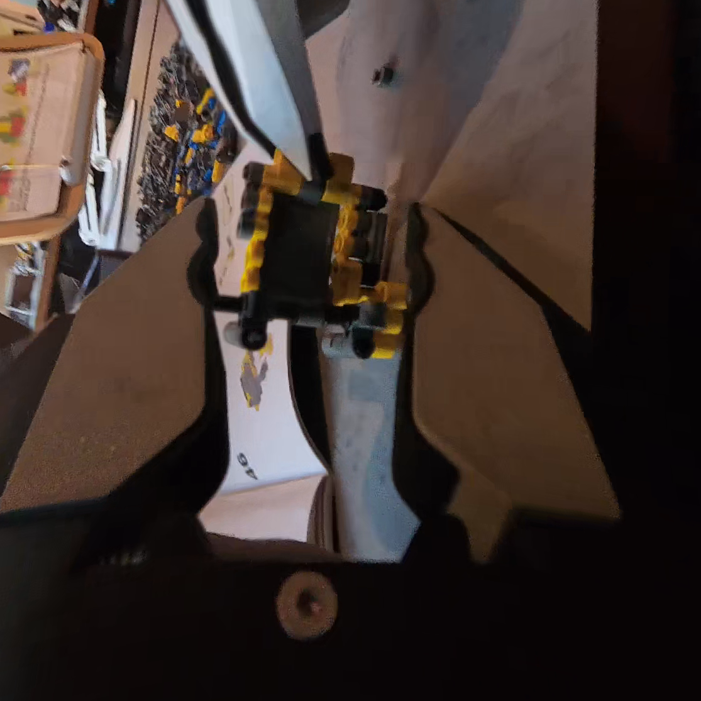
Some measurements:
Input: What's the depth to the spot at 193,471 in millimetres? Tell me briefly.
Output: About 74 mm.
Input: how much farther is the spot at 674,9 compared to the spot at 173,449
[millimetres] Answer in a sentence.
Output: The spot at 674,9 sits 25 mm further back.
Input: The spot at 452,428 — depth in millimetres? Answer in a sentence.
Output: I'd estimate 76 mm.
Input: What is the depth value of the spot at 681,493 in millimetres? Tell me briefly.
Output: Estimated at 72 mm.
Input: How far apart are the spot at 681,493 and the spot at 193,471 in real space, point to point in millimetres? Tell me briefly.
Output: 64 mm
